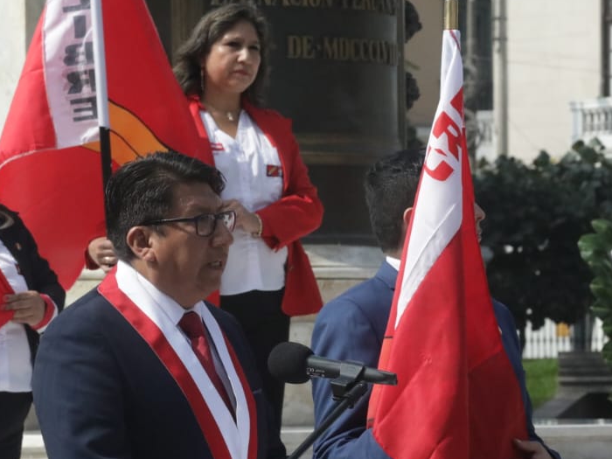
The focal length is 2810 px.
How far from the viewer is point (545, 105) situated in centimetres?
6930

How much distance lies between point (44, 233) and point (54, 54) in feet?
2.00

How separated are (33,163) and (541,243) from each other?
793 inches

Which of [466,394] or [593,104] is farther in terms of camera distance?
[593,104]

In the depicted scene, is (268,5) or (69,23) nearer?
(69,23)

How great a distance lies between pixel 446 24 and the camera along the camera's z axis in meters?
7.04

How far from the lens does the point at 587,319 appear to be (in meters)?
40.5

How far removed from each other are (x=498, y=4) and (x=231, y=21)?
61.3 metres

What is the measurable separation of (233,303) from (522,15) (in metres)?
60.1

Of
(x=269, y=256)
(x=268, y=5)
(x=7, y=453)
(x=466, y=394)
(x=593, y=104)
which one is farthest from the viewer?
(x=593, y=104)

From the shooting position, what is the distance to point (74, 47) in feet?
31.2

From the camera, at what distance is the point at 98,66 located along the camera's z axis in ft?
29.8

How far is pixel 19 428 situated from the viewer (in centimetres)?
866

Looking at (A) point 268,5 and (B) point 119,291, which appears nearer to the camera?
(B) point 119,291

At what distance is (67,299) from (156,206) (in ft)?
22.6

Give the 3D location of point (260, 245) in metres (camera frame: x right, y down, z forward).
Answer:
(-0.16, 0.06, 10.03)

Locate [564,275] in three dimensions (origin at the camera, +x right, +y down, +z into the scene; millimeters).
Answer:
(2698, 484, 29297)

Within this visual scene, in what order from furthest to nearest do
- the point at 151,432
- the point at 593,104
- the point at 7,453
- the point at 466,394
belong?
the point at 593,104
the point at 7,453
the point at 466,394
the point at 151,432

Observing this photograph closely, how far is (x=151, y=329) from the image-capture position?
5692mm

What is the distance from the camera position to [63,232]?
9.48 metres

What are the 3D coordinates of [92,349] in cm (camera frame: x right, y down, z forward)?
(-43, 24, 560)

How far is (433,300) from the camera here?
6630mm

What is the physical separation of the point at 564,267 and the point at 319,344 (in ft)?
75.5
